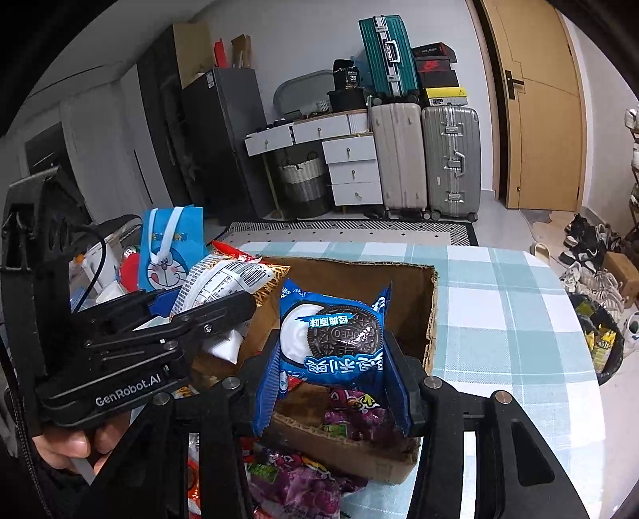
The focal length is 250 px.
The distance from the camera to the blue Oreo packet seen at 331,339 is 0.10m.
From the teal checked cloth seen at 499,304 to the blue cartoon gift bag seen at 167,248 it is 0.64m.
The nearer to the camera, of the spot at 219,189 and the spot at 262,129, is the spot at 262,129.
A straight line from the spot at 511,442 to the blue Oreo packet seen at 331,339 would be 0.08m long.
